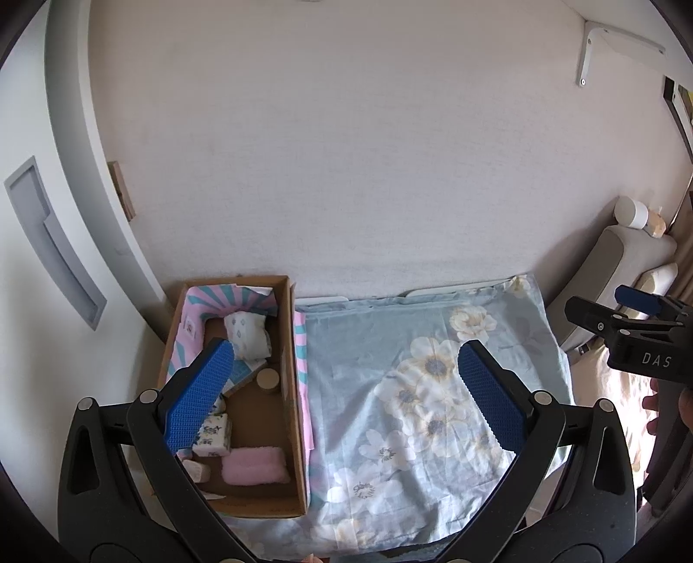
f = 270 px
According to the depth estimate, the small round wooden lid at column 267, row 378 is 0.358 m from the camera.
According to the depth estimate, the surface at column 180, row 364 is 0.306 m from the camera.
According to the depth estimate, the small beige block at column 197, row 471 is 0.243 m from the camera.
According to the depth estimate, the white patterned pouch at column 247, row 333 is 0.358 m from the camera.
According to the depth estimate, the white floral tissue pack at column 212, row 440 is 0.273 m from the camera.
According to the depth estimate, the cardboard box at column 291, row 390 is 0.282 m from the camera.
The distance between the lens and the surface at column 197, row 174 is 0.261 m.
